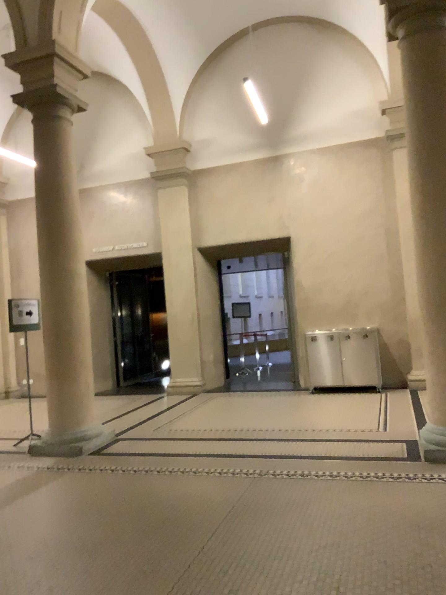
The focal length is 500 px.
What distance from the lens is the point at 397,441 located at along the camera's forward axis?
4793mm

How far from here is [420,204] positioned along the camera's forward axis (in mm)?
4672

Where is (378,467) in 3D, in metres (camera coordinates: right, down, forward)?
(1.36, 1.52, 4.30)

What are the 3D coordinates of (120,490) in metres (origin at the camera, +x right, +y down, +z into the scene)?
(-0.86, 1.70, 4.23)

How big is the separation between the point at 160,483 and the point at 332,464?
153 cm

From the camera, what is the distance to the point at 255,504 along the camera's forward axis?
3684 mm

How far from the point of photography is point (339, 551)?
2.92 m

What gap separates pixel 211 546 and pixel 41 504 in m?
1.69

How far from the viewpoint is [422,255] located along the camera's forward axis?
4.76 m

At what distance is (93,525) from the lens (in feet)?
11.7

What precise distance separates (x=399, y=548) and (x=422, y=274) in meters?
2.68

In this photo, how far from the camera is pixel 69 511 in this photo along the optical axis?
385 centimetres

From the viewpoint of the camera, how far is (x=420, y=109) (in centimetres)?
463

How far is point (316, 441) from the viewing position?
498cm

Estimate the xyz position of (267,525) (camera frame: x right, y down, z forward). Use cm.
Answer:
(30, 156, 332)
